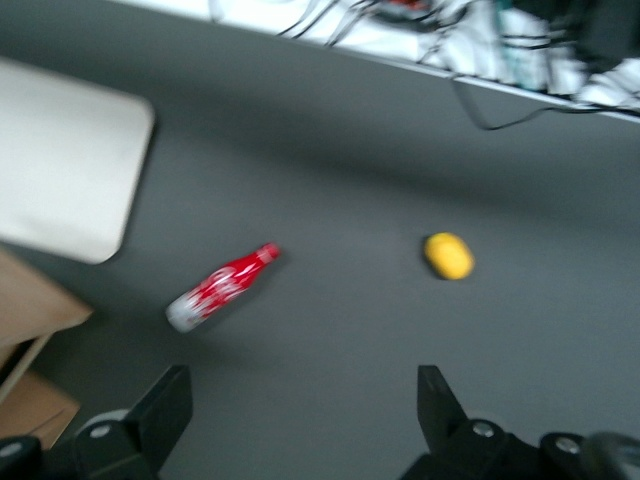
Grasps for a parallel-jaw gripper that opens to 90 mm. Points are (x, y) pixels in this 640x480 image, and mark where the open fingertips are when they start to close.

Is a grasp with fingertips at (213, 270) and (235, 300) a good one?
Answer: Yes

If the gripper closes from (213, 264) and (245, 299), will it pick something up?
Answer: Yes

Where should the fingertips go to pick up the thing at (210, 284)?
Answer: [[214, 265], [240, 301]]

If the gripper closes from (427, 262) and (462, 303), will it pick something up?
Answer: No

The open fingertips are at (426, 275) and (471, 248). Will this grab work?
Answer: Yes

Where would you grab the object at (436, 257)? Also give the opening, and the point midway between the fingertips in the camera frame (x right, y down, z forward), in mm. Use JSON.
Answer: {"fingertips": [[426, 267], [463, 244]], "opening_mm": 72, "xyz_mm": [197, 25, 629]}

